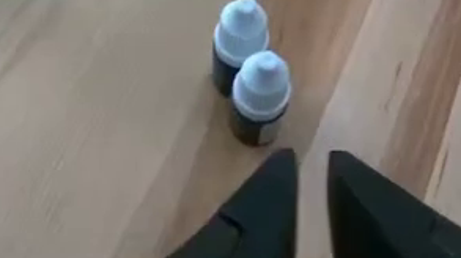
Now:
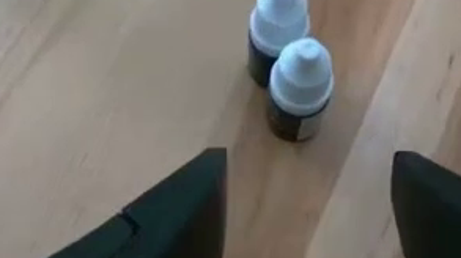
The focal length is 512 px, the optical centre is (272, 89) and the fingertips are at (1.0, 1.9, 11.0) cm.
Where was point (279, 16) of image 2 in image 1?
[241, 30]
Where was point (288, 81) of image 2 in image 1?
[249, 90]
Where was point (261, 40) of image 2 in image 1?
[225, 51]
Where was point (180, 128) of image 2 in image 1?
[149, 134]
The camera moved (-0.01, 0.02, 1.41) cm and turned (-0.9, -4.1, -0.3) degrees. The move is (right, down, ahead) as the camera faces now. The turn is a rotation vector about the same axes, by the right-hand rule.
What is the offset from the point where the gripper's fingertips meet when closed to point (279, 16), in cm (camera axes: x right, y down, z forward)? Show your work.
Same point in image 1: (241, 30)
Lens distortion: small
With the camera's turn undone = (241, 30) rotated by (0.9, 4.1, 0.3) degrees = (278, 22)
Shift in y = 22 - 16 = 6 px, too small to triangulate
Depth by eye ≈ 14.4 cm
Right of the camera = (x - centre x) · depth / focal length = (279 - 272) · 14.4 / 512 = 0.2 cm
Down from the camera = (y - centre y) · depth / focal length = (16 - 89) · 14.4 / 512 = -2.1 cm
From the fingertips = (right, down, depth) - fingertips = (0.2, -2.1, 14.4) - (1.0, 1.9, 11.0) = (-0.8, -4.0, 3.4) cm
Between the fingers? no
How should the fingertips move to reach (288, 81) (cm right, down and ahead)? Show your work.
Same point in image 1: (249, 90)
Lens distortion: small
With the camera's turn undone = (249, 90) rotated by (0.9, 4.1, 0.3) degrees = (286, 82)
Shift in x = 286 - 288 = -2 px, too small to triangulate
Depth by eye ≈ 13.6 cm
Right of the camera = (x - centre x) · depth / focal length = (288 - 272) · 13.6 / 512 = 0.4 cm
Down from the camera = (y - centre y) · depth / focal length = (81 - 89) · 13.6 / 512 = -0.2 cm
From the fingertips = (right, down, depth) - fingertips = (0.4, -0.2, 13.6) - (1.0, 1.9, 11.0) = (-0.6, -2.1, 2.6) cm
Between the fingers? no
